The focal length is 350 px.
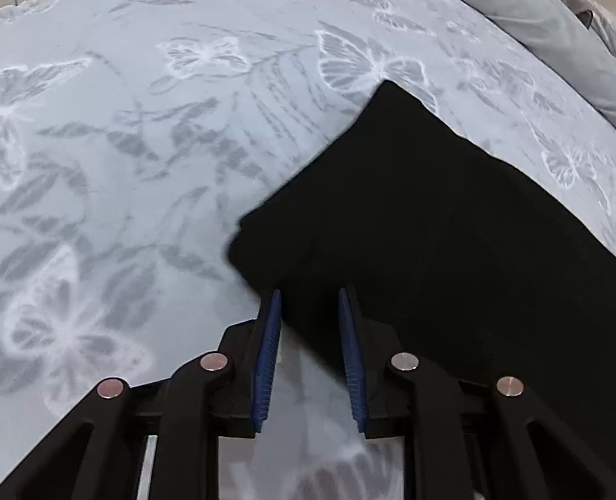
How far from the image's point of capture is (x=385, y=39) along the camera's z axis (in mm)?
330

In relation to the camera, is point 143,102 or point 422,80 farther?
point 422,80

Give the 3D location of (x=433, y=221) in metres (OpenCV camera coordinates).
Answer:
(0.072, -0.015, 0.189)

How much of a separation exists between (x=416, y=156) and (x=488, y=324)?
0.114m

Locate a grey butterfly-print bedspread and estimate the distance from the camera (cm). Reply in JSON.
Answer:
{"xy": [96, 154], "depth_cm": 16.2}

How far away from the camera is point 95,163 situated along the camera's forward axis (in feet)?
0.522

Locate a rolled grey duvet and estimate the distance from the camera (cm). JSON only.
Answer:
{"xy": [593, 64], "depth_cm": 53.2}

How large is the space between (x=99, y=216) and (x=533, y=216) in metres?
0.275

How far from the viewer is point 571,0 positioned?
66.2cm

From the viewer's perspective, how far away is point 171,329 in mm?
136

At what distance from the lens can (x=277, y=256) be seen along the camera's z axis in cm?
16.0

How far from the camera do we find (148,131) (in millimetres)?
179

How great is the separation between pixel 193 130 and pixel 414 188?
0.136 meters

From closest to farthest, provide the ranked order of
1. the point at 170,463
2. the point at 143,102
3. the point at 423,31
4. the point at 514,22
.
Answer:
the point at 170,463, the point at 143,102, the point at 423,31, the point at 514,22

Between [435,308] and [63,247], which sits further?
[435,308]

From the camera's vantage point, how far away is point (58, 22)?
212 mm

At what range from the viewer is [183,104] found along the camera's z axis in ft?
0.648

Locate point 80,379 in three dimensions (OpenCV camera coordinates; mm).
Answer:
(-91, 56, 112)

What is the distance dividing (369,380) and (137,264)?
0.113 metres
